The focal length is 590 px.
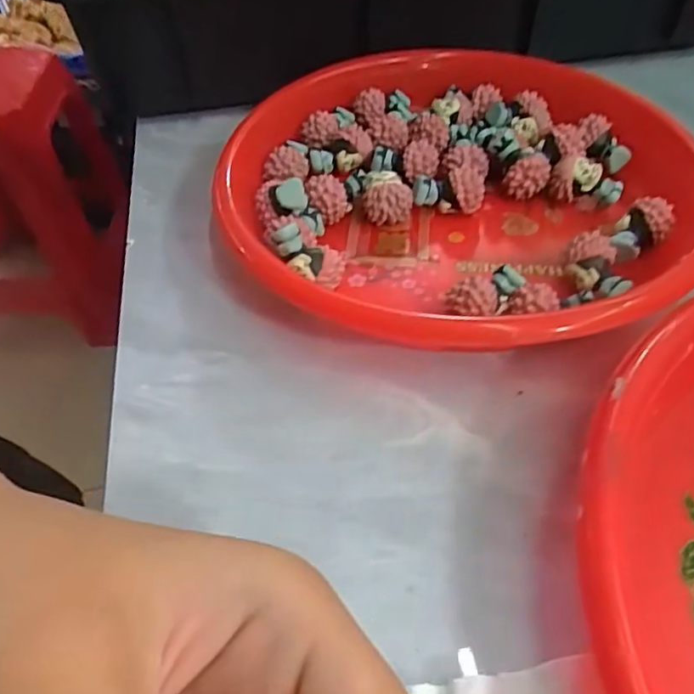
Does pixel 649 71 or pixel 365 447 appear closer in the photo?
pixel 365 447

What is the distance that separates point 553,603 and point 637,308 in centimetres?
9.3

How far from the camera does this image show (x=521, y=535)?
166mm

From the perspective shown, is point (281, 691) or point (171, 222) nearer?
point (281, 691)

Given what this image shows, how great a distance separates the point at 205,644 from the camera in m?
0.10

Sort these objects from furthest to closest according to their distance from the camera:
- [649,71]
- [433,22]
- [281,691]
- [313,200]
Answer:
[649,71] → [433,22] → [313,200] → [281,691]

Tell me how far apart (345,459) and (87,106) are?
1.42m

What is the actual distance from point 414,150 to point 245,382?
13.0 centimetres

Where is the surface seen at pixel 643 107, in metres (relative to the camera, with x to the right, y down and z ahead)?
(0.135, -0.109, 0.266)

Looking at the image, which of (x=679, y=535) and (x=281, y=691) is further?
(x=679, y=535)

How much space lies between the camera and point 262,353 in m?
0.21

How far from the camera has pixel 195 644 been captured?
9.6cm

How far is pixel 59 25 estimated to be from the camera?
5.292ft

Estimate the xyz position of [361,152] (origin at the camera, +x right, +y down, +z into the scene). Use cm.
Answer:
(0.7, -8.8, 26.8)

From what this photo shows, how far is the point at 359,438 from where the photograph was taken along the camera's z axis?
7.37 inches

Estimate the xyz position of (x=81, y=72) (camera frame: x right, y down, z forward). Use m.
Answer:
(-0.605, -0.624, 1.375)

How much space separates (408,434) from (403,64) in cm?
20.9

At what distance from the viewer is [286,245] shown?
0.698 ft

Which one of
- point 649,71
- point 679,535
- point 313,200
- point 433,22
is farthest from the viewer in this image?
point 649,71

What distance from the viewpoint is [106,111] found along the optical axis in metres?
1.35

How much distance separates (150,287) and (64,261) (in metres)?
1.10

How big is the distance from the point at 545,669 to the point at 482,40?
296 millimetres

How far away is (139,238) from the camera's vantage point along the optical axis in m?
0.26
